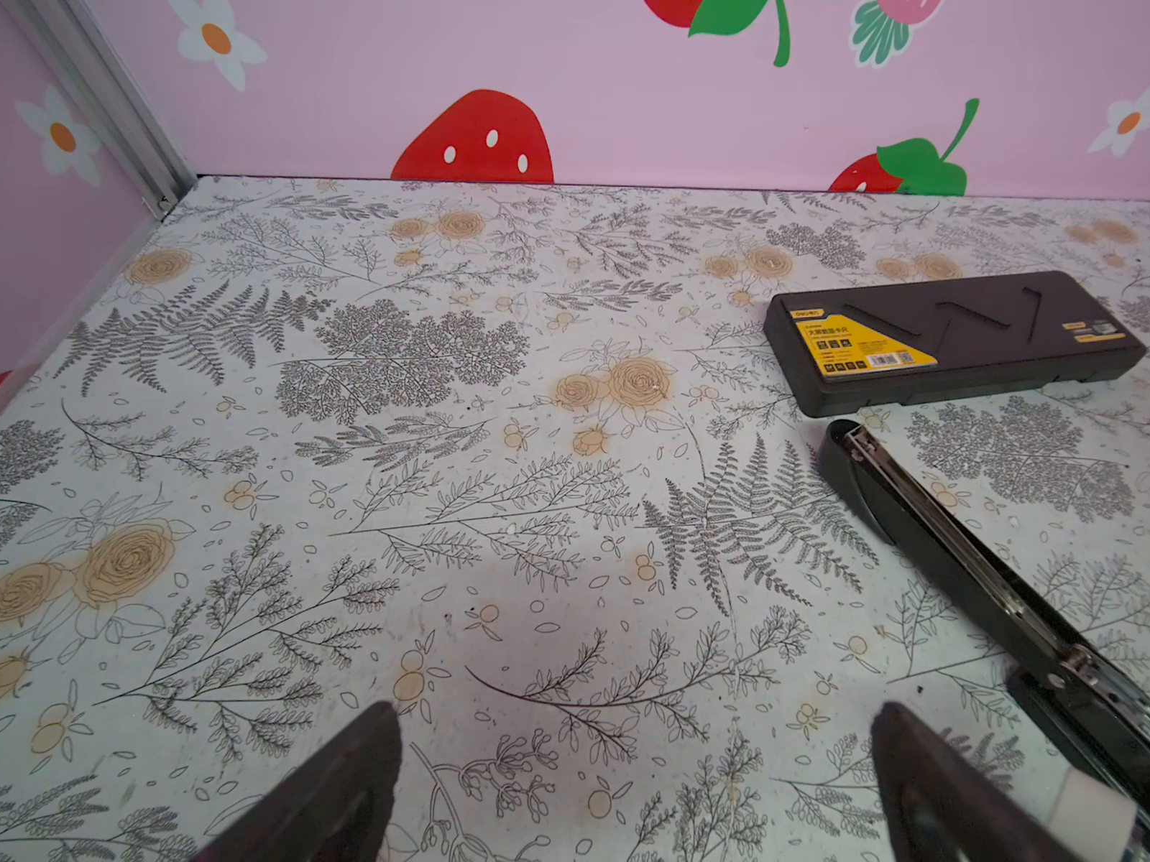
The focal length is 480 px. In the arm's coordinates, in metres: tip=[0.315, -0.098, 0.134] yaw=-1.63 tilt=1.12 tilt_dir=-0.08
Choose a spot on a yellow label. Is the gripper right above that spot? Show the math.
Yellow label: at (848, 348)
Where the gripper would land: (619, 793)
Offset right in the image ≈ 0.142 m
Offset up in the image ≈ 0.221 m
Image right, in the arm's axes = (cos(yaw), sin(yaw)) = (cos(-1.63), sin(-1.63)) = (-0.059, -0.998)
Image up, in the arm's axes = (-sin(yaw), cos(yaw)) = (0.998, -0.059)
Move = offset right × image right + offset up × image up = 0.142 × (-0.059, -0.998) + 0.221 × (0.998, -0.059) = (0.212, -0.155) m
Target = tip + move = (0.315, -0.098) + (0.212, -0.155) = (0.527, -0.253) m
Length of the move = √(0.212² + (-0.155)²) = 0.263 m
Lined up (within 0.02 m)? 0.263 ≥ 0.02, so no
